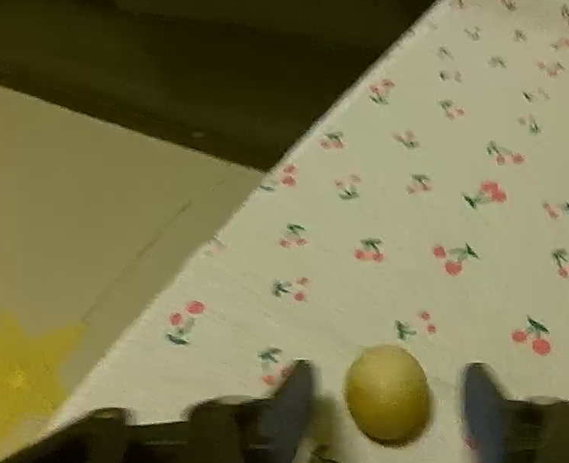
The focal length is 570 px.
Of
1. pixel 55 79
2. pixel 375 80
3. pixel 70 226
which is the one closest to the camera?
pixel 375 80

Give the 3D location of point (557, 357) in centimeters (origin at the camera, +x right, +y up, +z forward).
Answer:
(9.0, -4.3, 17.3)

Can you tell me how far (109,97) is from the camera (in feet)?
2.604

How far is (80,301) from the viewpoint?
0.660 meters

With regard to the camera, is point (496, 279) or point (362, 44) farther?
point (362, 44)

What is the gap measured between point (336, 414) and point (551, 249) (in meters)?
0.106

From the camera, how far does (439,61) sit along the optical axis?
0.302 m

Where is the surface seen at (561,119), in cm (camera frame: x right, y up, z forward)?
(13.7, 5.7, 25.8)

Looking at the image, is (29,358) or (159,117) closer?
(29,358)

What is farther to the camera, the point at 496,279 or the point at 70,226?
the point at 70,226

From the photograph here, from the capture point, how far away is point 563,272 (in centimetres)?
19.6

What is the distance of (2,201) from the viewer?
0.800 metres

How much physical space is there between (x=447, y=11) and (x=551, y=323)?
23.3 centimetres

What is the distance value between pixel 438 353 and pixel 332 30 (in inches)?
14.26

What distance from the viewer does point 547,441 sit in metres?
0.080

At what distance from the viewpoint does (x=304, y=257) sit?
21.7 cm

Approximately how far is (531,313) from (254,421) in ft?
0.399

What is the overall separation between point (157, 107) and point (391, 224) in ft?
1.902

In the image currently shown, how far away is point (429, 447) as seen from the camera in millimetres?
160

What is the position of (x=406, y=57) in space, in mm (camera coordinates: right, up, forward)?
(66, 98, 306)

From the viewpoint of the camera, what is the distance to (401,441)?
0.163 metres

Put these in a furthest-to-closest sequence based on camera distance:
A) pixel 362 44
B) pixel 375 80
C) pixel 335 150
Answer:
1. pixel 362 44
2. pixel 375 80
3. pixel 335 150

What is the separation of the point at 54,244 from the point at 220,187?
0.787 feet
